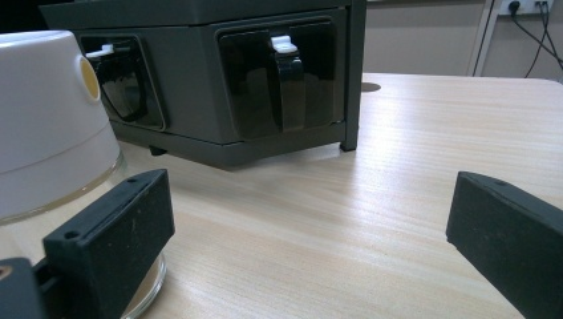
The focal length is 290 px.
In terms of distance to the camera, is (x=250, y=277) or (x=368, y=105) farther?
(x=368, y=105)

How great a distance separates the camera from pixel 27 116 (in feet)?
0.159

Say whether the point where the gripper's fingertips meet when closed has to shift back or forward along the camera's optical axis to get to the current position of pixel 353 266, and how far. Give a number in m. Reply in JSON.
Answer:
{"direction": "back", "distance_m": 0.025}

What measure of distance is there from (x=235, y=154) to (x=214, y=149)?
1.0 centimetres

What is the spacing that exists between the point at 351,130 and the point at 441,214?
2.20 inches

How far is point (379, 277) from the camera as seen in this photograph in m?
0.084

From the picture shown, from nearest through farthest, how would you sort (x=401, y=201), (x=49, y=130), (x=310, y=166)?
(x=49, y=130) → (x=401, y=201) → (x=310, y=166)

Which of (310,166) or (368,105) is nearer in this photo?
(310,166)

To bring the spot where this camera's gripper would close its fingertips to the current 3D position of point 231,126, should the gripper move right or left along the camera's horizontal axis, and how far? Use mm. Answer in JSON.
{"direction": "left", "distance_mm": 30}

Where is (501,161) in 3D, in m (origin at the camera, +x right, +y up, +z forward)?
(0.101, -0.001, 0.131)

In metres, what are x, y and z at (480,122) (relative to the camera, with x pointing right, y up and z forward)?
(0.116, 0.021, 0.167)

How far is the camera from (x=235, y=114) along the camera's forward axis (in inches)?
4.70

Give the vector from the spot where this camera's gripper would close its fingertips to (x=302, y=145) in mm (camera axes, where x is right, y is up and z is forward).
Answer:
(1, 13, 27)

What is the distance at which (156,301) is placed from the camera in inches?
3.23

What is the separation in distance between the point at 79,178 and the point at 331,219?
0.078 metres

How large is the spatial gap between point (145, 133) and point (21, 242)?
4.29 inches

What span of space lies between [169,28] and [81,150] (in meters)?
0.073

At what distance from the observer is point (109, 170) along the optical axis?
62mm

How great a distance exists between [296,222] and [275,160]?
0.157ft

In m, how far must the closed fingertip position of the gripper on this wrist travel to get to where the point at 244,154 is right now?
0.034

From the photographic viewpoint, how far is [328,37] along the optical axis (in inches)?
4.40

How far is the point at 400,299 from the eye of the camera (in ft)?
0.254

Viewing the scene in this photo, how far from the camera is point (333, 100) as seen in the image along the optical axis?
0.427 feet

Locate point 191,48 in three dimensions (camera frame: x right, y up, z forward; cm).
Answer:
(-3.4, 4.2, 11.0)

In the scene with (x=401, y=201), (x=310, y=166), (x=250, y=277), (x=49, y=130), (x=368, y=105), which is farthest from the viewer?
(x=368, y=105)

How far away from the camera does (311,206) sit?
0.371 ft

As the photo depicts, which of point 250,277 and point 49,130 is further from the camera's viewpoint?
point 250,277
